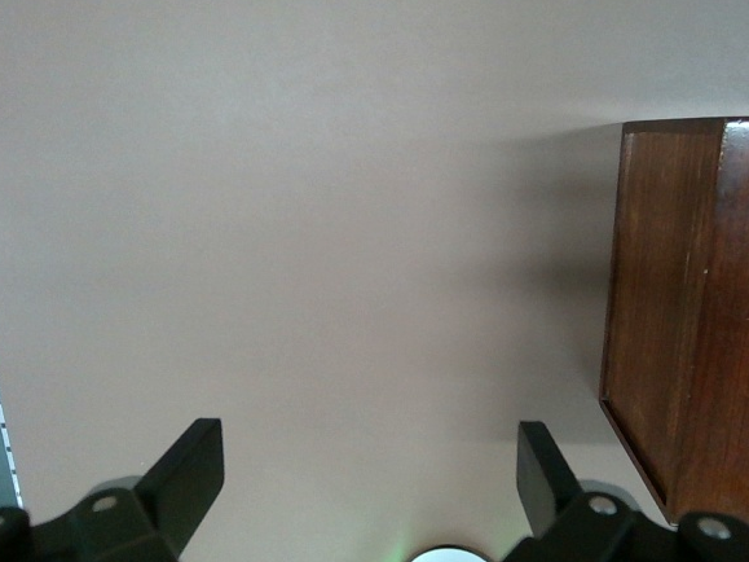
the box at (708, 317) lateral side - Right
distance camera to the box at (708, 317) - 0.388 meters
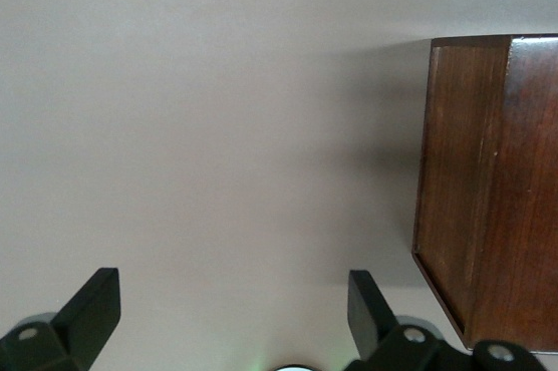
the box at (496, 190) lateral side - Right
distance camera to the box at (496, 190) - 0.389 meters
